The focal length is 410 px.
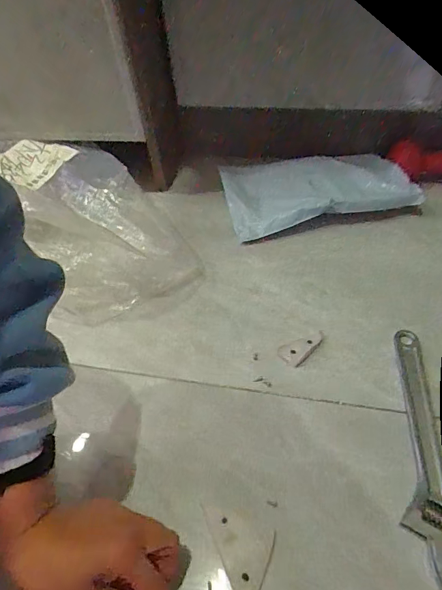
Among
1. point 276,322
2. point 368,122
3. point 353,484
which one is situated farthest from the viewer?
point 368,122

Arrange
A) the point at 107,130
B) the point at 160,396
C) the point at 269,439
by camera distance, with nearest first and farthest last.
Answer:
the point at 269,439 < the point at 160,396 < the point at 107,130

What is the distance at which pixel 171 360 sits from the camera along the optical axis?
1.607 ft

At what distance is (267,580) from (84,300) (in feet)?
1.29

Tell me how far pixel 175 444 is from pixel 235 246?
31.0cm

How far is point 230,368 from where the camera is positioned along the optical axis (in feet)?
1.54

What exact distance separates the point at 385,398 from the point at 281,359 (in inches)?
4.58

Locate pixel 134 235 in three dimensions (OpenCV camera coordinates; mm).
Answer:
(-119, -82, 562)

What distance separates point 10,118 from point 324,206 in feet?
1.71

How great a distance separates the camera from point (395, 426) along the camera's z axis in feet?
1.34

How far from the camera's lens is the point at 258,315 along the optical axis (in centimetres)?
51.8

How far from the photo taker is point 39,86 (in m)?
0.60

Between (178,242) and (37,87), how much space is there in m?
0.31

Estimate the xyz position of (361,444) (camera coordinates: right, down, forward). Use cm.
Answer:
(13.9, 14.7, 40.1)

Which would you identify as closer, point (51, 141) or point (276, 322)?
point (276, 322)

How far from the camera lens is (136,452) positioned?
1.355 ft

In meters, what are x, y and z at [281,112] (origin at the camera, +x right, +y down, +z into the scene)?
(0.108, -0.326, 0.727)

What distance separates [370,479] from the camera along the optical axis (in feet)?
1.23

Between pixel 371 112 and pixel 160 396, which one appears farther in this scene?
pixel 371 112

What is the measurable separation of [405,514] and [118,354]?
338 millimetres

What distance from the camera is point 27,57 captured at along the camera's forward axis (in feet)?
1.87

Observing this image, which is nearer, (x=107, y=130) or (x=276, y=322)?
(x=276, y=322)

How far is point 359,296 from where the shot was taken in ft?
1.76
